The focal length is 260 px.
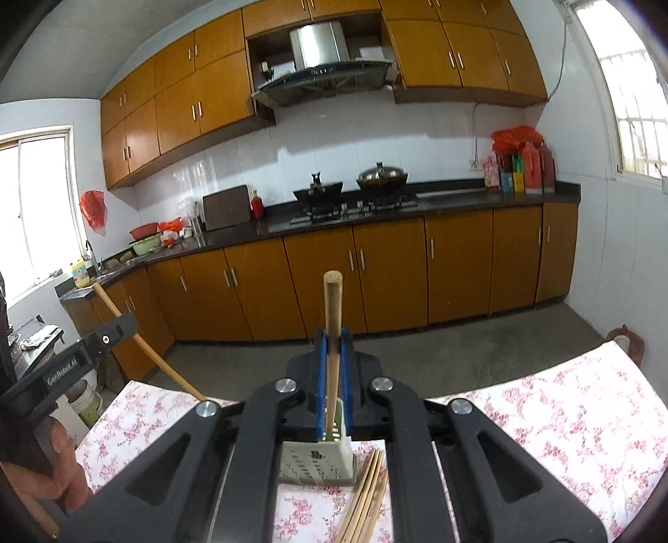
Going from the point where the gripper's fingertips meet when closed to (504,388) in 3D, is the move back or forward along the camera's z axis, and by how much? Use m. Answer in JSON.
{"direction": "forward", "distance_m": 0.219}

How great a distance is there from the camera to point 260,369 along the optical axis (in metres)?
1.461

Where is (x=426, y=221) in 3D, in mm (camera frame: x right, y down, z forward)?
(487, -269, 1260)

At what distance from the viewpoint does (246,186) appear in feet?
6.038

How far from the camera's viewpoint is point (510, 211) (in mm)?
1171

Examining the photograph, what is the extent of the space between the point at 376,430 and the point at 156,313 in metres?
2.075

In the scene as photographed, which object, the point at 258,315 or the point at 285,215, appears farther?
the point at 285,215

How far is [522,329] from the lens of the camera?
126.6cm

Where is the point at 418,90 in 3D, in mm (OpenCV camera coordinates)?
(528, -1128, 1236)

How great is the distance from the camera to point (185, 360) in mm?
1611

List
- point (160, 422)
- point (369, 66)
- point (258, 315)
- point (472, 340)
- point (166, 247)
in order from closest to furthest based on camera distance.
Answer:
point (160, 422)
point (369, 66)
point (472, 340)
point (258, 315)
point (166, 247)

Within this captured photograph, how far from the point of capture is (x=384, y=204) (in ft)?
4.689

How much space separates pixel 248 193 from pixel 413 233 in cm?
127.1

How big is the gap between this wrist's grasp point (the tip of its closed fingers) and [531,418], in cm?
40.0

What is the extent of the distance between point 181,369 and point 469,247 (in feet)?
6.668

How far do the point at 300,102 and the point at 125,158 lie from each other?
1.525 meters

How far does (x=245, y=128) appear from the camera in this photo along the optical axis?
60.08 inches

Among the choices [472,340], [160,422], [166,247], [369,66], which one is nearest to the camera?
[160,422]

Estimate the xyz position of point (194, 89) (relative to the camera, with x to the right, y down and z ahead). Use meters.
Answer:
(-0.955, -1.261, 1.236)

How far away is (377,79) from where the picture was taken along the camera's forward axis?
1.299 m

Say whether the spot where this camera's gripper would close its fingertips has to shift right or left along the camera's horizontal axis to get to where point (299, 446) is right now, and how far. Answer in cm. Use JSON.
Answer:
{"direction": "left", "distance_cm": 3.4}

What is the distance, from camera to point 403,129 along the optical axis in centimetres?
157.9

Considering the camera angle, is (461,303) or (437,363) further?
(461,303)

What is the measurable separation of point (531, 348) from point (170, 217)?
295.5 cm

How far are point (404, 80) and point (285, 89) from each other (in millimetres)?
713

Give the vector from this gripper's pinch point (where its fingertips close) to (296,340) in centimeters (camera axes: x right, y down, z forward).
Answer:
(-24.9, 41.7, 154.9)

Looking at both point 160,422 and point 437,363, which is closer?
point 160,422
